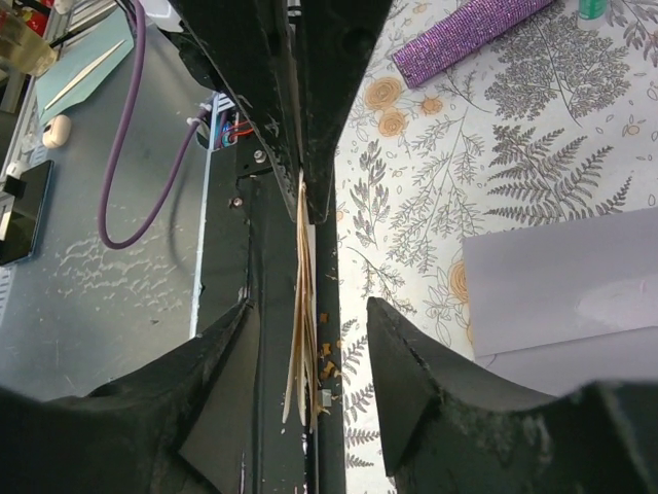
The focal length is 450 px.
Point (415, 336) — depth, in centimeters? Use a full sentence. In this image, the depth of point (415, 336) is roughly 11 centimeters.
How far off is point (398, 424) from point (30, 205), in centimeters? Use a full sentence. The Euclidean distance from point (30, 205) to point (398, 424) measures 73 centimeters.
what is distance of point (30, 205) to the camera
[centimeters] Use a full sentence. The range from the camera to point (30, 205) is 65 centimeters.
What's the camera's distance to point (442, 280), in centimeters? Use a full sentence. In camera coordinates, point (442, 280) has a depth of 35 centimeters.
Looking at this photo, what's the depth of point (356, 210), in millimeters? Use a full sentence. The range from the camera to point (356, 210) is 412 millimeters.
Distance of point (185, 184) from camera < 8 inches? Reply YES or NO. NO
